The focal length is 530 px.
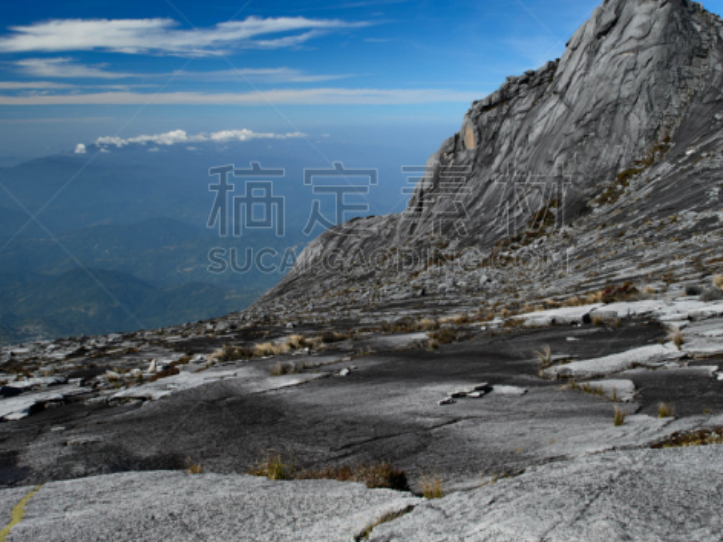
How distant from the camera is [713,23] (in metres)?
52.3

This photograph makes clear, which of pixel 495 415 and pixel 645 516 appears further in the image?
pixel 495 415

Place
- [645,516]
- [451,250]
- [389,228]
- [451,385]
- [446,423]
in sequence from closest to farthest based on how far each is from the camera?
[645,516] → [446,423] → [451,385] → [451,250] → [389,228]

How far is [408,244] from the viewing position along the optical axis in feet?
213

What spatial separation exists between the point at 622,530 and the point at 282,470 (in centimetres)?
483

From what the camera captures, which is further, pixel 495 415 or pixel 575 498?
pixel 495 415

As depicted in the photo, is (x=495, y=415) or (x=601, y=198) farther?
(x=601, y=198)

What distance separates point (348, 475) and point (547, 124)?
2297 inches

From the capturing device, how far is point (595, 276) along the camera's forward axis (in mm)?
30833

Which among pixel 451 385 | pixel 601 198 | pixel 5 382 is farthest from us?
pixel 601 198

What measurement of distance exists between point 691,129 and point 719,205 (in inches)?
636

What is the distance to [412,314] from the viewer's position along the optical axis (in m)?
31.5

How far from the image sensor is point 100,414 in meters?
14.0

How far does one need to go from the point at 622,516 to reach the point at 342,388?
9.18 metres

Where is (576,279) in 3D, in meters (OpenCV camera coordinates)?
(13.29, 0.44, 31.83)

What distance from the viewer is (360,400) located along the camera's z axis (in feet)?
38.6

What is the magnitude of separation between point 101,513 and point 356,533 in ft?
11.1

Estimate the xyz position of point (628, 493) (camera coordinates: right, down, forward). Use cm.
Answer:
(241, 198, 480)

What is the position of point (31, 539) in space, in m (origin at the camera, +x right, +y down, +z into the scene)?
(-3.45, 2.79, 6.02)

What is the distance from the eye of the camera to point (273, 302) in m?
61.8

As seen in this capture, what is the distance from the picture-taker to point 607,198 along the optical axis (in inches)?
1884

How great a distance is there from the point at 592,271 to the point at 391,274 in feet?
88.3

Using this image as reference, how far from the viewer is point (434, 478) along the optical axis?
6.55 m
